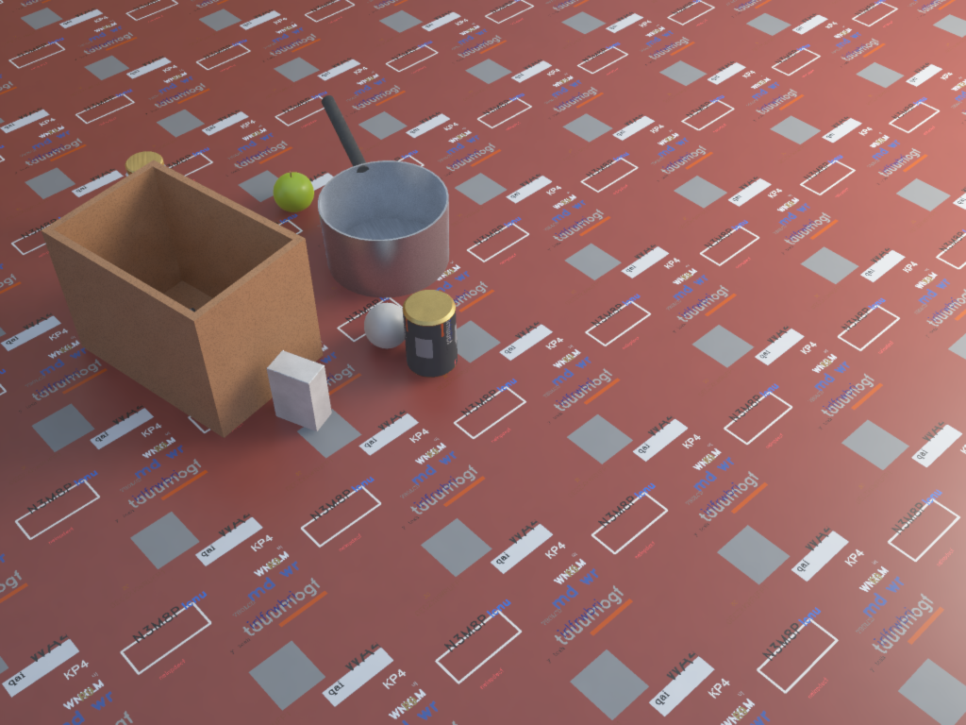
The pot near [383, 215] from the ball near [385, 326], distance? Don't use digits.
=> Thirty-two centimetres
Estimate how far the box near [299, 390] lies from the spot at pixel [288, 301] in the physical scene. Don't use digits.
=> Twelve centimetres
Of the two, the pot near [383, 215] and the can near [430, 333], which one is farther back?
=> The pot
